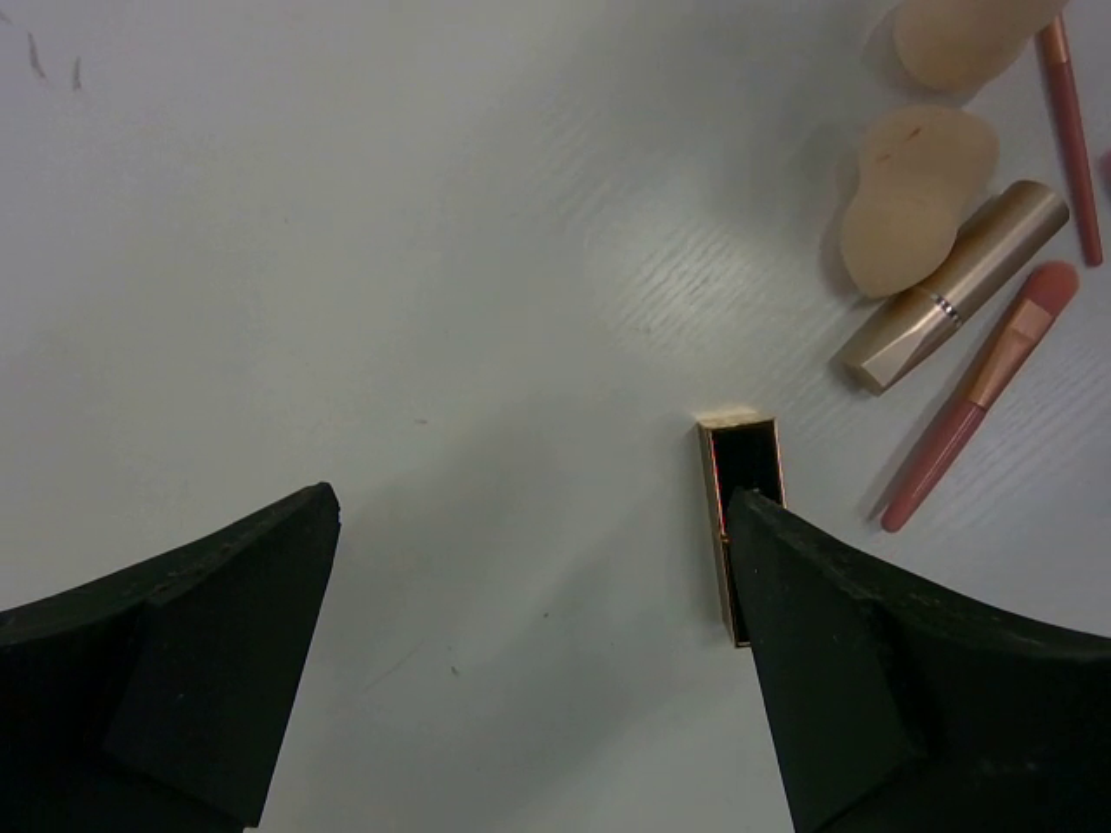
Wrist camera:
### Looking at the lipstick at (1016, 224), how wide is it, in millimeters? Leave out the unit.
18

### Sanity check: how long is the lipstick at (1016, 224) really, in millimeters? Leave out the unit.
81

